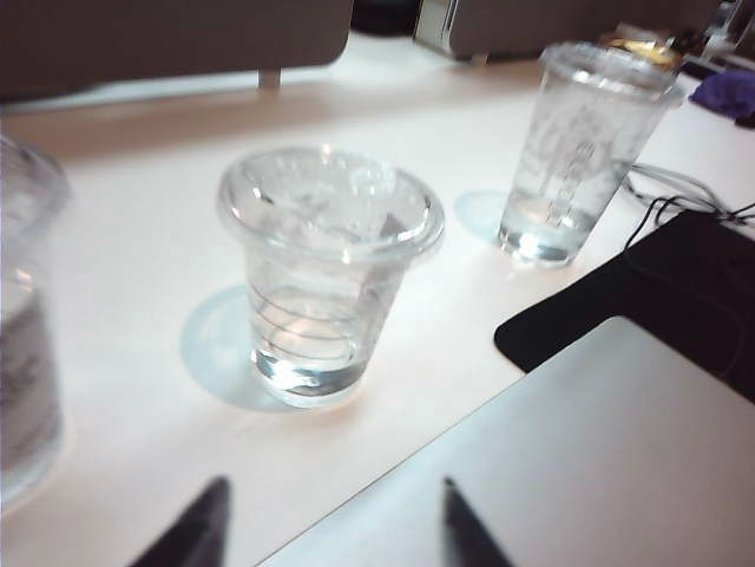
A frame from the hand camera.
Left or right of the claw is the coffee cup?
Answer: Left
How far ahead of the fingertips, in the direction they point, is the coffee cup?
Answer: 119 mm
